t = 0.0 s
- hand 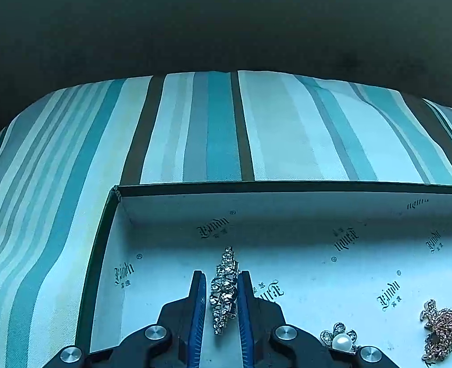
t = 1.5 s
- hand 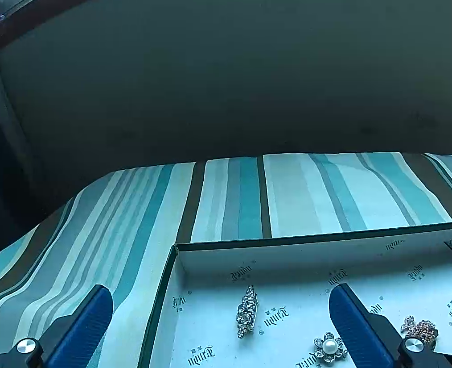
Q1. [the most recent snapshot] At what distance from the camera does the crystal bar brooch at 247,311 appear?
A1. The depth is 0.174m.

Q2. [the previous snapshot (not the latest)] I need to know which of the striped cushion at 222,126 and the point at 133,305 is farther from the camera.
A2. The more distant is the striped cushion at 222,126.

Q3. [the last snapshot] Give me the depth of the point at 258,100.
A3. Maybe 0.572m.

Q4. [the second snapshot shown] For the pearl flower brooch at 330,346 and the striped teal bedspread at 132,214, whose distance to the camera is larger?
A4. The striped teal bedspread is more distant.

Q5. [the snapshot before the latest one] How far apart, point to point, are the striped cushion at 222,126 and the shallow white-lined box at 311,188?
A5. ~0.122m

